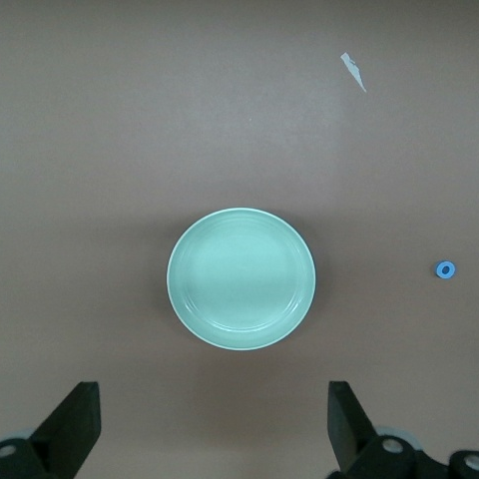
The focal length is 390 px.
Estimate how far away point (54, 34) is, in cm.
47.8
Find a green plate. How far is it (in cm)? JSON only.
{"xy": [241, 276], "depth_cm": 53.6}
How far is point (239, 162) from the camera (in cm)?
50.8
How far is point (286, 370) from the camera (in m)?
0.57
